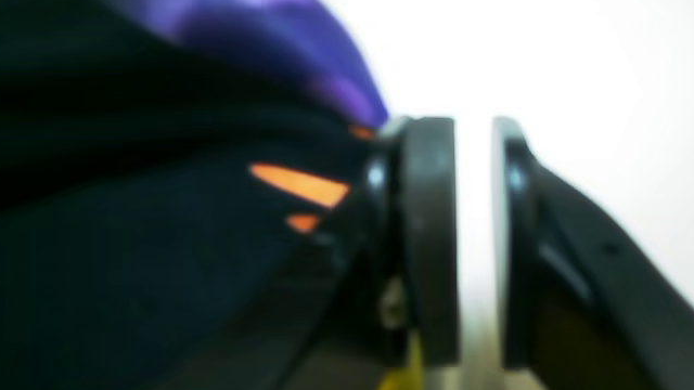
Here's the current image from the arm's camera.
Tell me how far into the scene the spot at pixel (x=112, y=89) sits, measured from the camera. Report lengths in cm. 17.3 centimeters
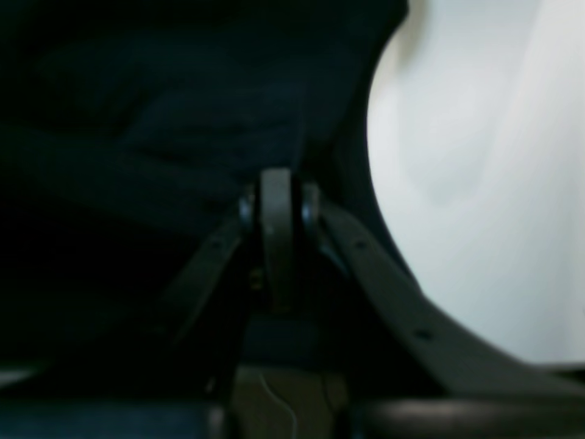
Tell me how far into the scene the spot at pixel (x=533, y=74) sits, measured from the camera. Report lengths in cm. 21.8 centimeters
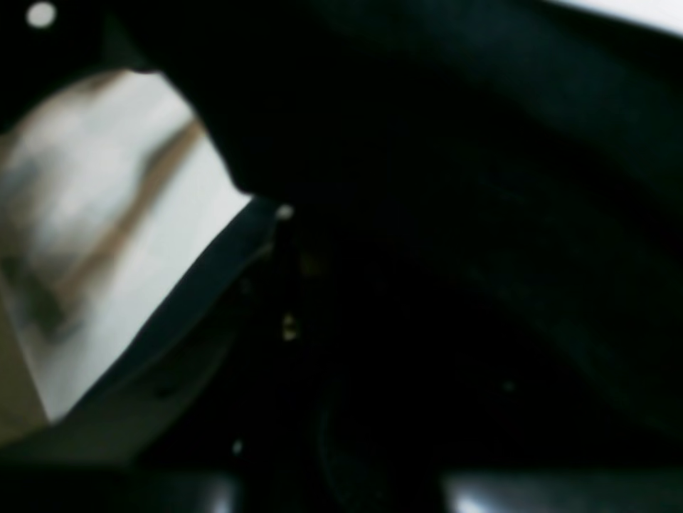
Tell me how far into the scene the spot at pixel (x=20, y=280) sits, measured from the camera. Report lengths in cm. 17.2 centimeters
